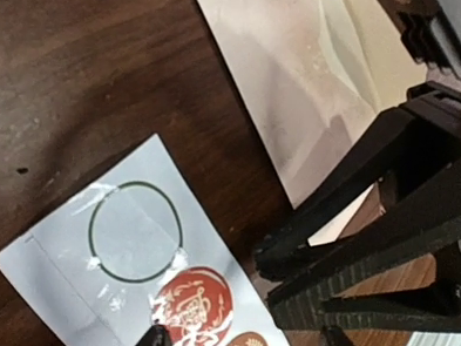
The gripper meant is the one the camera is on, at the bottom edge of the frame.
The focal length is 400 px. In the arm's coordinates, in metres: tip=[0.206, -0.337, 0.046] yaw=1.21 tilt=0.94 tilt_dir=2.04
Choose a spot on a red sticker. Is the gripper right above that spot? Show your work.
Red sticker: at (194, 310)
Spot straight below the gripper: (163, 315)
Offset right in the picture: about 0.013 m
Offset up in the picture: about 0.000 m
Picture right, in the arm's axes = (cos(yaw), sin(yaw)) = (cos(1.21), sin(1.21)) = (0.353, 0.936)
Picture up, in the arm's axes = (-sin(yaw), cos(yaw)) = (-0.936, 0.353)
Move = offset right * picture right + offset up * picture up = 0.013 * (0.353, 0.936) + 0.000 * (-0.936, 0.353) = (0.005, 0.012) m
Goal = tip + move = (0.206, -0.337) + (0.005, 0.012) = (0.211, -0.325) m
Length of the move = sqrt(0.005^2 + 0.012^2) = 0.013 m
Lined up (within 0.02 m)? 0.013 < 0.02, so yes
